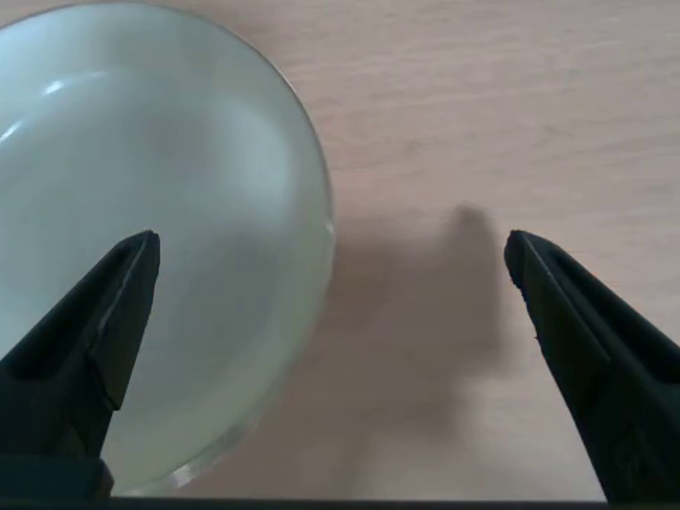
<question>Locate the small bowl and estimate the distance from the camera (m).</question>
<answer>[92, 242], 0.131 m</answer>
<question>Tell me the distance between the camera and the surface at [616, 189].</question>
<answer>It's 0.136 m away.</answer>
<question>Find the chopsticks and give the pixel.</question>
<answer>I don't see any chopsticks in this image.</answer>
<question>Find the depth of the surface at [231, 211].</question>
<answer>About 0.133 m from the camera.</answer>
